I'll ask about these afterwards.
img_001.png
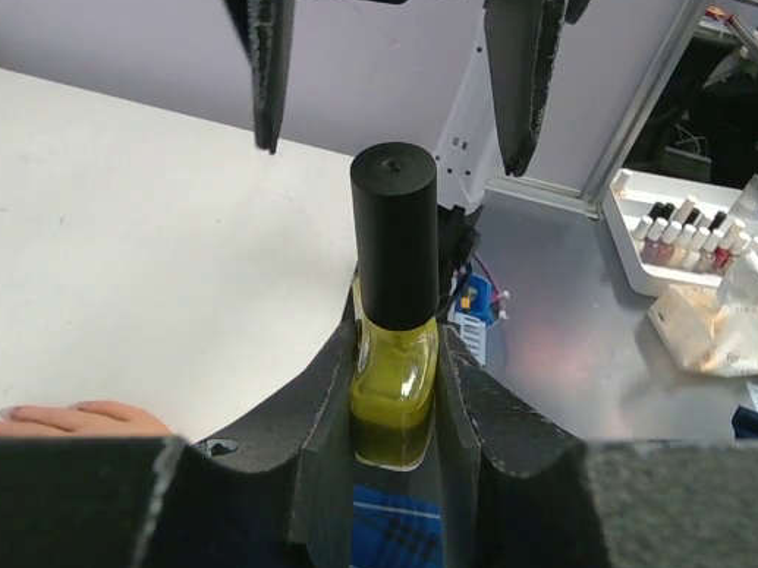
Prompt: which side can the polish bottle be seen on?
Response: right

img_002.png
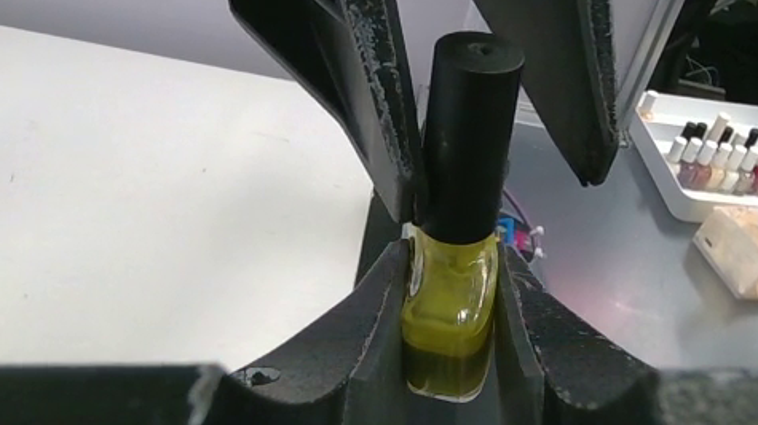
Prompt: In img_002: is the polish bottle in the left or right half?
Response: right

